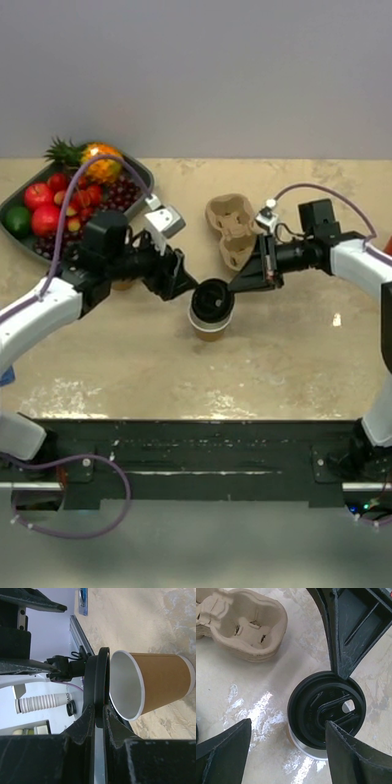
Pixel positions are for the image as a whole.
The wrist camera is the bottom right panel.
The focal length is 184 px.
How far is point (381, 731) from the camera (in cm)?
35.1
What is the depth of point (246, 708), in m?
0.30
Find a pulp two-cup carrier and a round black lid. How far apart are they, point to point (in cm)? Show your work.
Pulp two-cup carrier: pixel (224, 617), depth ~ 27.2 cm
Round black lid: pixel (327, 709), depth ~ 18.7 cm
Offset in the image plane ~ 19.1 cm
Depth offset = 27.2 - 18.7 = 8.5 cm
Distance = sqrt(offset in the image plane**2 + depth offset**2) = sqrt(19.1**2 + 8.5**2) = 20.9 cm
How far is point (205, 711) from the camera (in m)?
0.28
